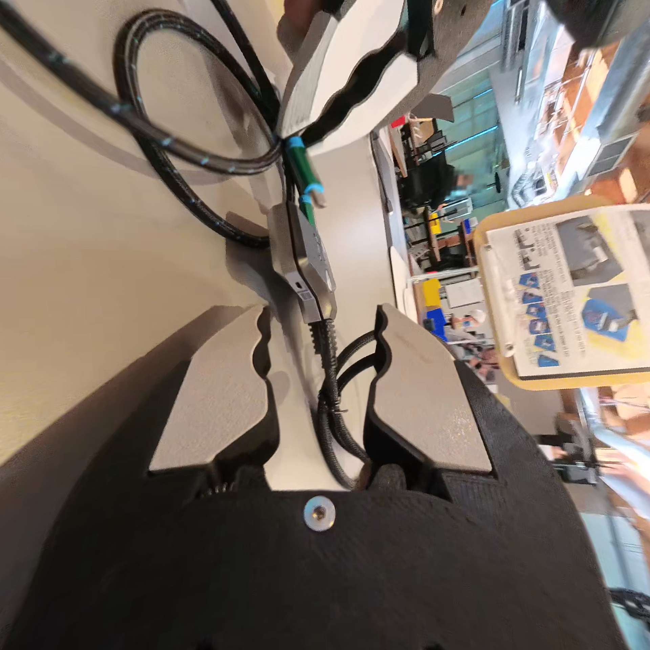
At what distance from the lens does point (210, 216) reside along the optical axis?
13.5 centimetres

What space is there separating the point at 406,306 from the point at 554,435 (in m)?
2.971

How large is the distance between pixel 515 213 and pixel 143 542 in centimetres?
67.6

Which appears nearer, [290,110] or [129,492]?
[129,492]

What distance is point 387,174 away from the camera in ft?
2.015

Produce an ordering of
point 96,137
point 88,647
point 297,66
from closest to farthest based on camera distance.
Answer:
point 88,647
point 96,137
point 297,66

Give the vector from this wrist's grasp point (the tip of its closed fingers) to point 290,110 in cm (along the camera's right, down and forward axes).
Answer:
(-1.8, -11.2, 0.8)

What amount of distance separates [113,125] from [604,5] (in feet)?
0.667

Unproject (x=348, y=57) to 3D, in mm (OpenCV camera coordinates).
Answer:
(12, -140, 142)

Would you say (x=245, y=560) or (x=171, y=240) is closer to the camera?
(x=245, y=560)

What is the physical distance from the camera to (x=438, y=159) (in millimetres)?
3631

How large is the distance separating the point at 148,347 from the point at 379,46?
190 mm

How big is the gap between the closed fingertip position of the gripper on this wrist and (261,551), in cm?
11.0

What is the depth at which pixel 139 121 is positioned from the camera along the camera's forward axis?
3.90 inches

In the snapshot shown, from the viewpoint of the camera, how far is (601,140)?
122.71 inches

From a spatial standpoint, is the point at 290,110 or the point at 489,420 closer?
the point at 489,420

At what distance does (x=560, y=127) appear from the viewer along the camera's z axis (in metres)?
4.925

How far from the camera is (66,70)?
0.085 meters

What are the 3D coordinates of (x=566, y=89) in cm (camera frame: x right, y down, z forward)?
(411.5, -400.5, 464.6)

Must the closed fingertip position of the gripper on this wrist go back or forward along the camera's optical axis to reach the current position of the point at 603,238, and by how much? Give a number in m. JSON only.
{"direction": "forward", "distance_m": 0.333}

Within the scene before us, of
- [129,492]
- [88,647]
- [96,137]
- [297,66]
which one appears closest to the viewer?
[88,647]

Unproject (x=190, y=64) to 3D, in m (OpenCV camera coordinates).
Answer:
(-0.074, -0.142, 0.149)

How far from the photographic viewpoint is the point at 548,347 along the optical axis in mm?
472

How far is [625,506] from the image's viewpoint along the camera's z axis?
178.22 inches

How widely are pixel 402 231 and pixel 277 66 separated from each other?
0.482 meters

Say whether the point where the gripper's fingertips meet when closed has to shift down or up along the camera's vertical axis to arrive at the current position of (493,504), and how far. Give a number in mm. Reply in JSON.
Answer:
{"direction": "down", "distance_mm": 44}
